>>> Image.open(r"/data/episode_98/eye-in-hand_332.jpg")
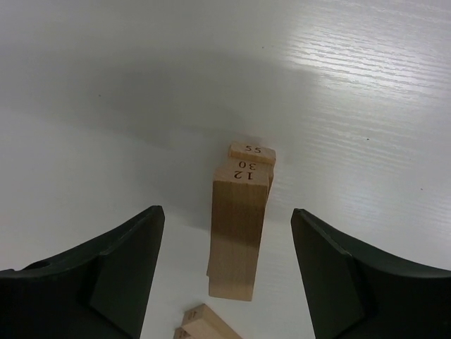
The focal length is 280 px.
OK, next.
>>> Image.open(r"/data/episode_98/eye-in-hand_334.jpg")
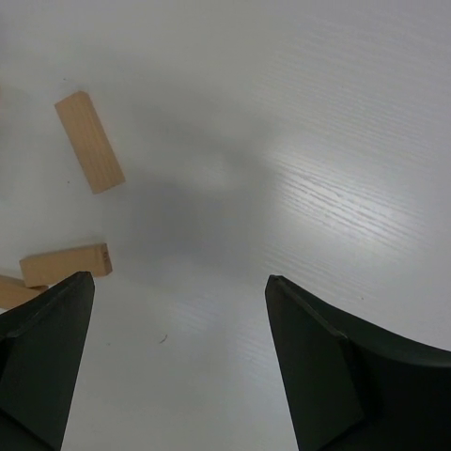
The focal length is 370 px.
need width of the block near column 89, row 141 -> About 2.7 centimeters.
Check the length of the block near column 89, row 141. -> About 7.6 centimeters.
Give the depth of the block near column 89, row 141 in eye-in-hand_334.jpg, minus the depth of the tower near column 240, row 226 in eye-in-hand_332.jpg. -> 14.9 centimeters.
